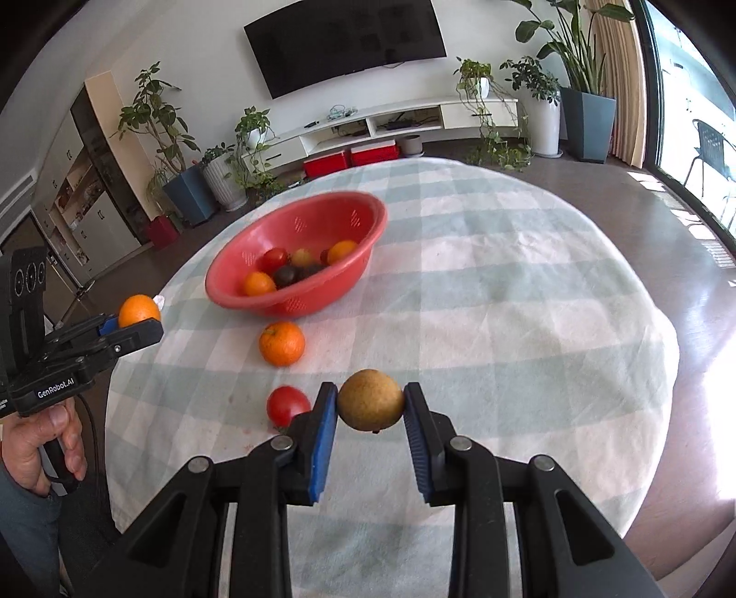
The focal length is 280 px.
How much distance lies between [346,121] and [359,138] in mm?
203

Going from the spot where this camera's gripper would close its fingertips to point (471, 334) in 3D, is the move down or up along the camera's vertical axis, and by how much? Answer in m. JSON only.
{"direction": "up", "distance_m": 0.025}

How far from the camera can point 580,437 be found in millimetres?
127

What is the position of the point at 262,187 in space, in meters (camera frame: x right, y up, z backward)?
(-0.981, 1.210, -2.263)

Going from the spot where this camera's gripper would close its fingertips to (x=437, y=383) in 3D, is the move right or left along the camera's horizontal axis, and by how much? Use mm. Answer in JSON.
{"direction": "right", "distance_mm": 45}

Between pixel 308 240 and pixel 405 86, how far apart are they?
2.41m

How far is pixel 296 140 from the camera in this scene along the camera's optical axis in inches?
78.55

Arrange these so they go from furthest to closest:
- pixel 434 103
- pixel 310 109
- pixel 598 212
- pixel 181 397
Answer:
pixel 310 109 > pixel 434 103 > pixel 598 212 > pixel 181 397

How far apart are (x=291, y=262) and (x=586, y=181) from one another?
212.2 cm

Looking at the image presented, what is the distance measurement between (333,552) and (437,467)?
0.12m

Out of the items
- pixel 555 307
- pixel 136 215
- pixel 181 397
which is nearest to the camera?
pixel 555 307

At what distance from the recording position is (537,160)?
167.0 cm

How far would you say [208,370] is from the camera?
247 millimetres

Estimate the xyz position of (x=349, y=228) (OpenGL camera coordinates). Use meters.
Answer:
(-0.022, 0.106, -0.317)

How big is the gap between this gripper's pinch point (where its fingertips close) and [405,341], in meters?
0.09

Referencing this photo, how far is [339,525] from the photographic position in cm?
13.4

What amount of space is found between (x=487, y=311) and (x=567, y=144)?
261.8cm

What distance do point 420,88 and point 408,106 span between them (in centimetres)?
41.9

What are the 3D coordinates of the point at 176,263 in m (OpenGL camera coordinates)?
(-1.667, 0.483, -2.002)

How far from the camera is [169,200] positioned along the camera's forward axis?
7.703 ft

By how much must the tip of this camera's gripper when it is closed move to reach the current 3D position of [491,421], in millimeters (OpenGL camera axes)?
(75, -27, -26)

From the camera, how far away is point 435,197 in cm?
36.3

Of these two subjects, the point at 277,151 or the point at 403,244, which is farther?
the point at 277,151

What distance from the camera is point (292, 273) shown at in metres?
0.28

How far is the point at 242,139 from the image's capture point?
2.05m

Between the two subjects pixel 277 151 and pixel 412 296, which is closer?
pixel 412 296

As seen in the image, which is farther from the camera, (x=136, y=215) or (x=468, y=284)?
(x=136, y=215)
